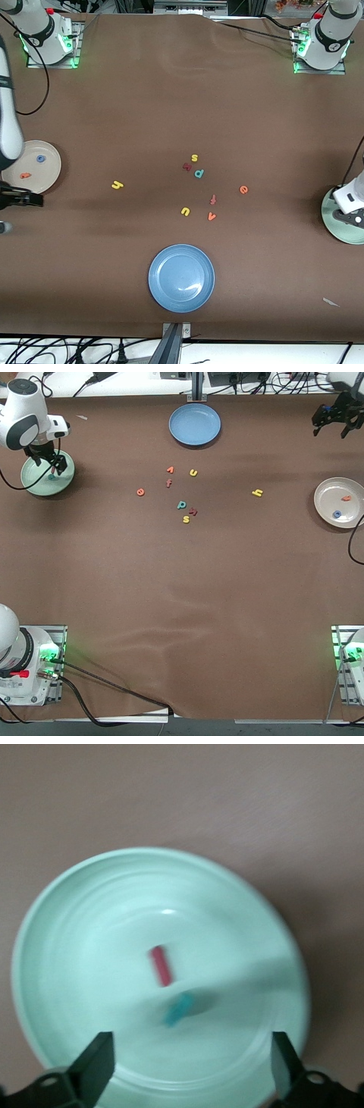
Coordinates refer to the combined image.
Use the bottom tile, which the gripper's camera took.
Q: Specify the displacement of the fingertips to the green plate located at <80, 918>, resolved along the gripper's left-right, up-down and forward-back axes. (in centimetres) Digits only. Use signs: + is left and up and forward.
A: (+8.1, +6.6, +4.5)
